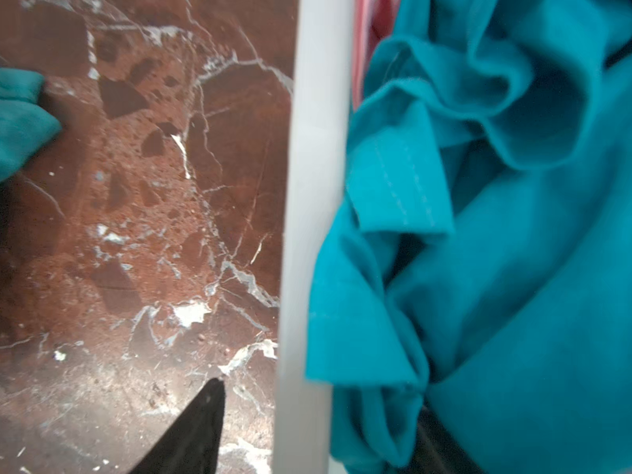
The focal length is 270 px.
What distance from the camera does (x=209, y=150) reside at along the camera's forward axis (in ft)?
0.54

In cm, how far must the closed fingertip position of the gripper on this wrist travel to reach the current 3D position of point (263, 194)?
11.0

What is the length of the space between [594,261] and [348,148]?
0.07 m

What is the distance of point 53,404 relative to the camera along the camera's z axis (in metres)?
0.15

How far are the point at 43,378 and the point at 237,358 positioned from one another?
0.11m

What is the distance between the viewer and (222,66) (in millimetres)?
167

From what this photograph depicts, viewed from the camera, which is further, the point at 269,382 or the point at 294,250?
the point at 269,382

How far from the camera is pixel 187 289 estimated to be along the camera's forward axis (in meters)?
0.16

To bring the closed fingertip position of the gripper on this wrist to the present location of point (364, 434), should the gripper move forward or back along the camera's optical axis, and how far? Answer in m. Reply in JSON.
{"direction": "back", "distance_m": 0.026}

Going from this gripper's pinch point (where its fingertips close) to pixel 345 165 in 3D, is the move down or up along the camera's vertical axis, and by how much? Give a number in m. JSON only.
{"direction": "up", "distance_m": 0.068}

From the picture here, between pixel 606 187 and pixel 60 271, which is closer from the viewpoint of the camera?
pixel 606 187

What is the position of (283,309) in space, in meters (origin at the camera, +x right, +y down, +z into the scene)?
(-0.008, 0.017, 0.065)

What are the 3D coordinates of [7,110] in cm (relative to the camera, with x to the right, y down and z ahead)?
(-16.6, -6.4, 13.5)

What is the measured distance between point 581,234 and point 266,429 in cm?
17.5

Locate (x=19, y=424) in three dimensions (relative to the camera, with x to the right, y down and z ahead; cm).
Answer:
(-17.2, 10.2, 14.5)

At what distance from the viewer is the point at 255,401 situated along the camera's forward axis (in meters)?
0.16

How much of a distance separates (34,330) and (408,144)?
0.22 metres

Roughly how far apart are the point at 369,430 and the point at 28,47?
25.7 centimetres

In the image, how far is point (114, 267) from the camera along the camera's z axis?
155 millimetres

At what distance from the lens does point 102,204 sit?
0.15m

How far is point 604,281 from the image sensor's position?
0.07 meters

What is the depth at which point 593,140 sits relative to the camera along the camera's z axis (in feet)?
0.24

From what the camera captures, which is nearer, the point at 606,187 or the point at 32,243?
the point at 606,187

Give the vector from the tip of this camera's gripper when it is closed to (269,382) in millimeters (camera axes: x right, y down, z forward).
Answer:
(-23, 34, 70)

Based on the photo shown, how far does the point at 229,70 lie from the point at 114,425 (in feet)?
0.70
